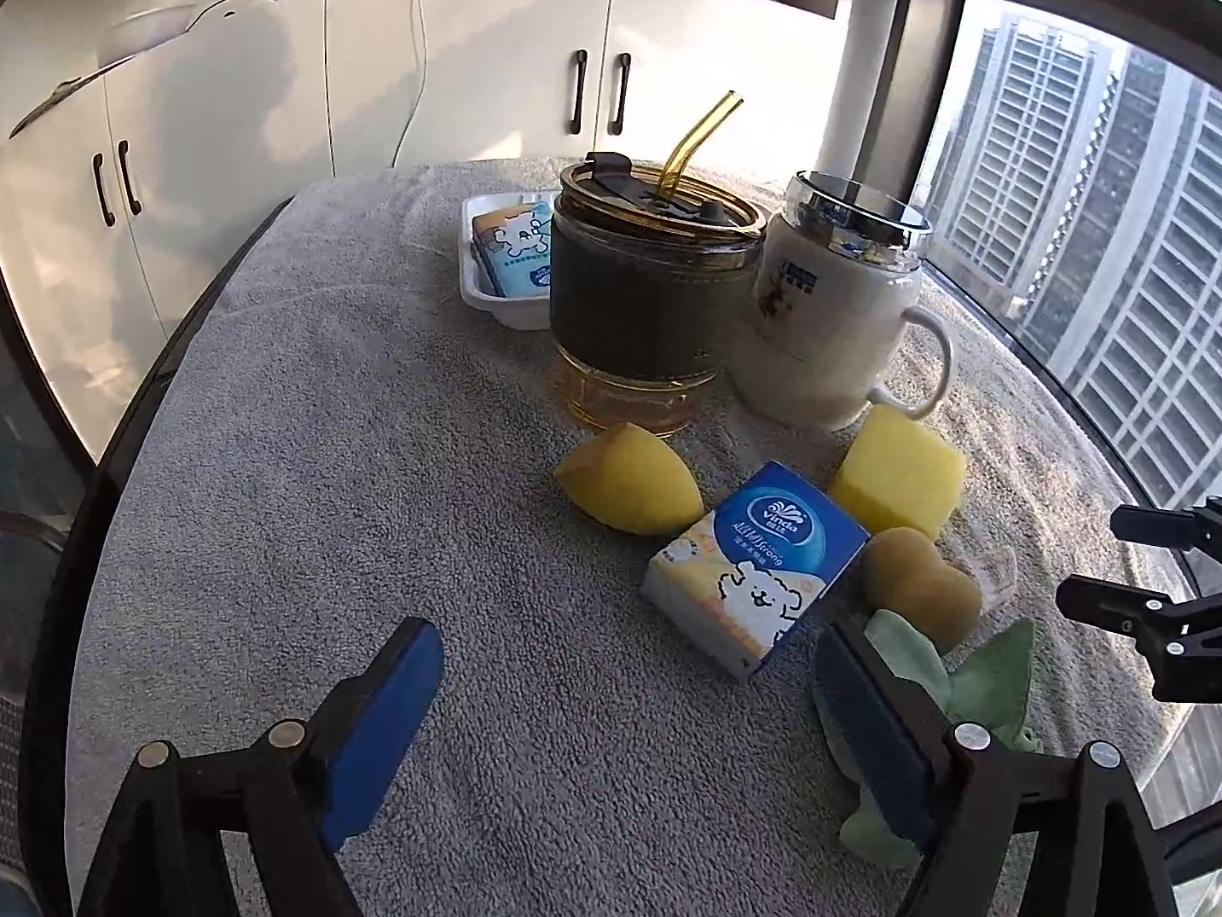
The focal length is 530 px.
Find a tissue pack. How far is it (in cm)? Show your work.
Pixel: (746, 571)
Edge pixels: (704, 518), (806, 611)
Apparent span = √((806 - 704)² + (611 - 518)²) = 138 px
True span ≈ 4.9 cm
Distance from the camera = focal length · true span / apparent span = 530 · 4.9 / 138 = 18.8 cm
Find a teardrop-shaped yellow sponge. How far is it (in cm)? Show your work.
Pixel: (628, 479)
Edge pixels: (592, 516), (676, 454)
Apparent span = √((676 - 592)² + (516 - 454)²) = 104 px
True span ≈ 3.9 cm
Distance from the camera = focal length · true span / apparent span = 530 · 3.9 / 104 = 19.9 cm
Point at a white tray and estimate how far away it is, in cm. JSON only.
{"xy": [528, 314], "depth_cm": 27.8}
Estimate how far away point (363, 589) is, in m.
0.179
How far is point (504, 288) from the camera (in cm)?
28.4
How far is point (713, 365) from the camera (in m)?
0.217
